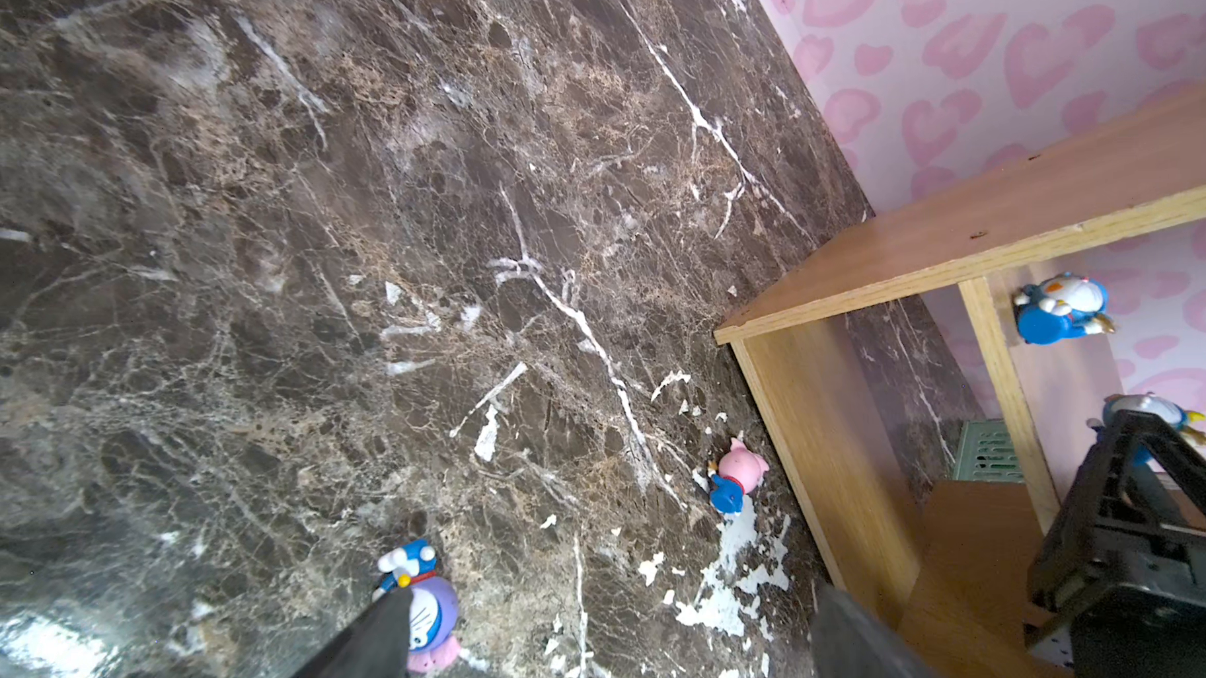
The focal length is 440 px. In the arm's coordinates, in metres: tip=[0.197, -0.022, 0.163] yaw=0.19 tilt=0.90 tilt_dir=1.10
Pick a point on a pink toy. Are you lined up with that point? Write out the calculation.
Pink toy: pixel (738, 472)
Spot straight below the gripper: (421, 528)
Error right in the image: about 0.204 m
Error up in the image: about 0.021 m
Image right, in the arm's axes = (cos(yaw), sin(yaw)) = (cos(0.19), sin(0.19)) = (0.982, 0.189)
Image up, in the arm's axes = (-sin(yaw), cos(yaw)) = (-0.189, 0.982)
Move = error right * image right + error up * image up = 0.204 * (0.982, 0.189) + 0.021 * (-0.189, 0.982) = (0.196, 0.059) m
Goal = tip + move = (0.197, -0.022) + (0.196, 0.059) = (0.393, 0.037) m
Length of the move = sqrt(0.196^2 + 0.059^2) = 0.205 m
Lined up (within 0.02 m)? 0.205 >= 0.02, so no
